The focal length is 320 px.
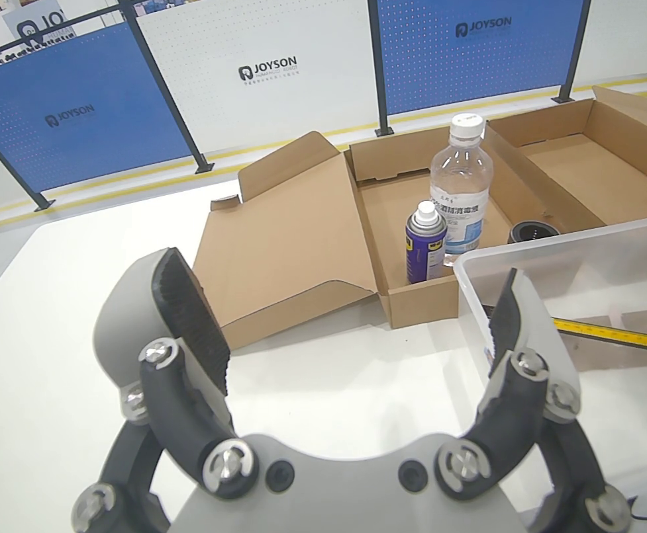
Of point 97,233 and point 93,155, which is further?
point 93,155

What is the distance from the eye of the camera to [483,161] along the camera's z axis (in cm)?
30.6

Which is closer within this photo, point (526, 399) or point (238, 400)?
point (526, 399)

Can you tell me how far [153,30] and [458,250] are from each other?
98.20 inches

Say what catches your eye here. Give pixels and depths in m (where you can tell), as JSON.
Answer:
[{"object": "spray can", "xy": [426, 240], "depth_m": 0.324}, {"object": "clear bottle", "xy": [461, 181]}]

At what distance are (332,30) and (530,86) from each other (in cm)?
158.3

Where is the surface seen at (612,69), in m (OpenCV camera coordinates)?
(2.252, -1.546, 2.111)

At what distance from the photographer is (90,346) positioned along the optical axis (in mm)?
444

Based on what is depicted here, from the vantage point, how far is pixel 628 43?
1.97 m

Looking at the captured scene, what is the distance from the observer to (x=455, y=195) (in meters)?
0.32

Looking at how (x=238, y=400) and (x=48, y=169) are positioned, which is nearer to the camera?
(x=238, y=400)

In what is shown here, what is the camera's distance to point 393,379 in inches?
12.82

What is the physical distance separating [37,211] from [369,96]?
9.537 ft

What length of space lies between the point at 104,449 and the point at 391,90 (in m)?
2.54

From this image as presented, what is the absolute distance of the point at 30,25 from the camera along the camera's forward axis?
2.27m

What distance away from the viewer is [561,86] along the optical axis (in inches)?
87.80

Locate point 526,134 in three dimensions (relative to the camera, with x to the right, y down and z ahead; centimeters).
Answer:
(36.7, -23.9, 53.0)

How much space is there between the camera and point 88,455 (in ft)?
1.12
